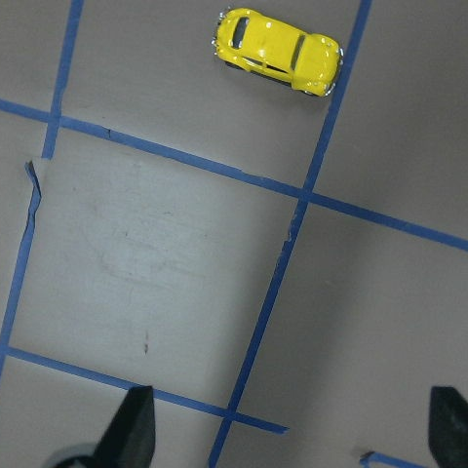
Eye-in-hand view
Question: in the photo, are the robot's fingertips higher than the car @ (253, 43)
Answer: no

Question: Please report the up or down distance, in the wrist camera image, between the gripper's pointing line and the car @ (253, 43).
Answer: up: 7.5 inches

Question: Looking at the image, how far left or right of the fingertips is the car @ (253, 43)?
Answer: left: 0.5 inches

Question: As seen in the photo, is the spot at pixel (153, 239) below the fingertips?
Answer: no

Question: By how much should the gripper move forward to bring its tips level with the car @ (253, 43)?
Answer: 9.3 inches

